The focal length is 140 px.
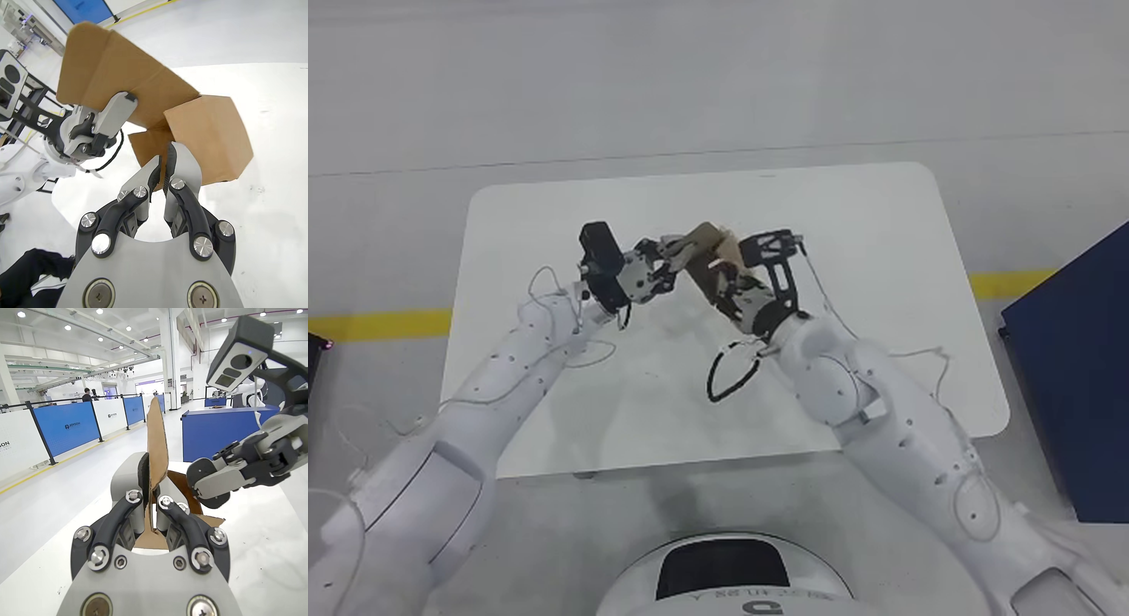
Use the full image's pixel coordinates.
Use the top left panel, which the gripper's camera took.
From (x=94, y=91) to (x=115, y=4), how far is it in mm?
3751

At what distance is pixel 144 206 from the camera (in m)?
0.087

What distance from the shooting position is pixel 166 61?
61.11 inches

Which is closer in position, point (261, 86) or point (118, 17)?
point (261, 86)

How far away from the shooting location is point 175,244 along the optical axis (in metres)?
0.060

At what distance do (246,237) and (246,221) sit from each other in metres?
0.025

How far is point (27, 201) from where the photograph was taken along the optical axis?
5.908 feet

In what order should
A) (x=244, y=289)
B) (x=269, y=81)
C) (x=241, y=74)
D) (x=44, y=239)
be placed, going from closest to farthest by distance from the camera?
(x=244, y=289) → (x=269, y=81) → (x=241, y=74) → (x=44, y=239)

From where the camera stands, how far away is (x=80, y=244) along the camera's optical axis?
0.217 feet

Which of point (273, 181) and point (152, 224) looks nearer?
point (273, 181)

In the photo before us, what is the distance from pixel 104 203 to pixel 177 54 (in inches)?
66.94

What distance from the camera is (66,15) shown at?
2815 mm

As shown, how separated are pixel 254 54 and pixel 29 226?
2.864 metres

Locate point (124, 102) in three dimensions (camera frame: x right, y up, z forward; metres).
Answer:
(-0.028, 0.042, 0.119)

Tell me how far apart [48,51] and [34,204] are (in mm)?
3753

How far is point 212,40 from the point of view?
1.336 metres

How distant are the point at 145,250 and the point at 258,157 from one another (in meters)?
0.292

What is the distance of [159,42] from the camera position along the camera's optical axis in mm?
1773

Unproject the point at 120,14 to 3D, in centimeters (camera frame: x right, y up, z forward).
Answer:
(-69.3, 282.3, 268.2)

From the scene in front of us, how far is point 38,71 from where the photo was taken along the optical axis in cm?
311.7

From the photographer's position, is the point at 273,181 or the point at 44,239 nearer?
the point at 273,181

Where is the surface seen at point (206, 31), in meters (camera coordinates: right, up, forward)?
(0.558, 1.310, 1.424)

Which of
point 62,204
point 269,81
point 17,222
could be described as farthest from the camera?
point 17,222
